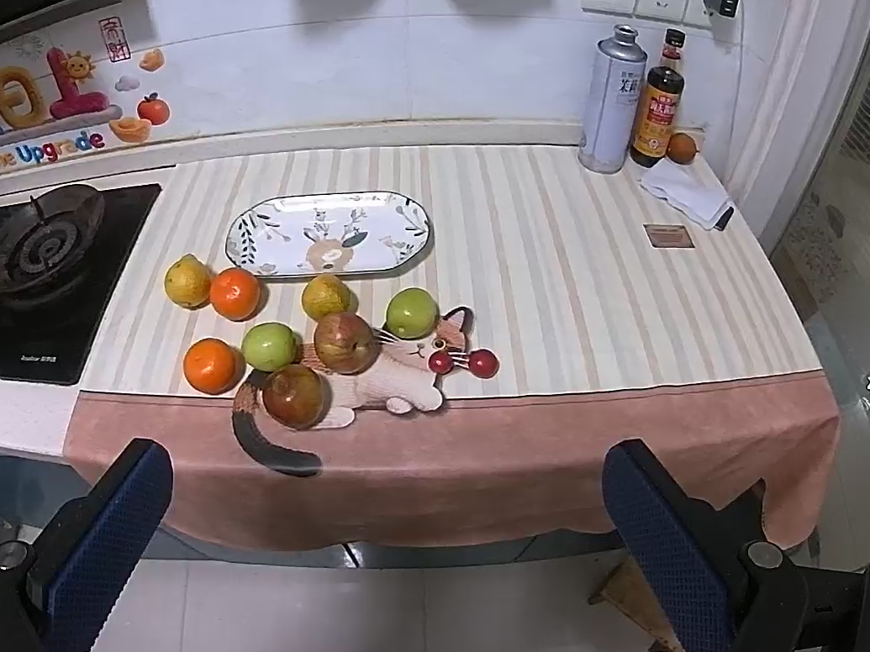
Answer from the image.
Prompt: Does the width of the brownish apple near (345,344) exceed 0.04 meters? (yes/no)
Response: Yes.

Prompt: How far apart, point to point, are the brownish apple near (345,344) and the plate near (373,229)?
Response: 0.228 meters.

